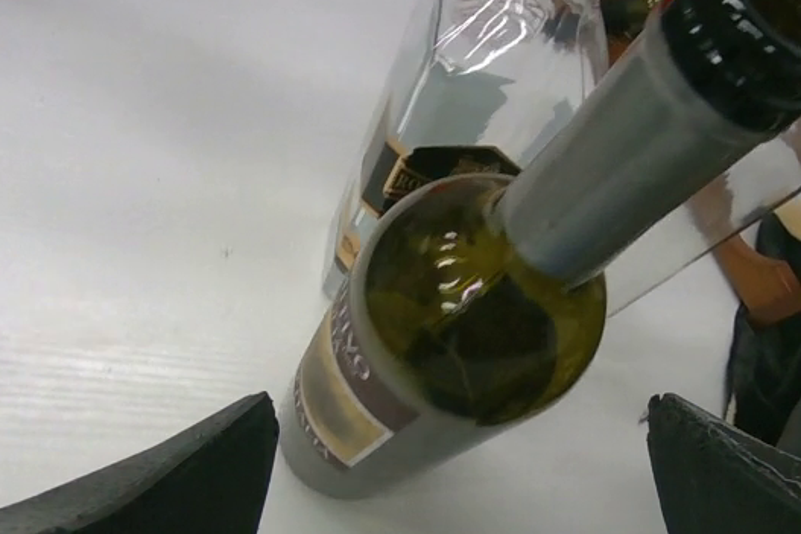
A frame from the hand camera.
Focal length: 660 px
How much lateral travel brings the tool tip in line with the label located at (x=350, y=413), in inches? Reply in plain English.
Compared with the fingertips, the label located at (x=350, y=413) sits off to the side by 1.4 in left.

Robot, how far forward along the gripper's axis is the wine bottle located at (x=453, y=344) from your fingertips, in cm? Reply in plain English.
Counting only the direction the gripper points, the wine bottle located at (x=453, y=344) is ahead of the jaw tips by 2.1 cm.

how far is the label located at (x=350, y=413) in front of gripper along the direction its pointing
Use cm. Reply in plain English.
In the gripper's forward direction, the gap from the tips to the label located at (x=350, y=413) measures 3.2 cm.

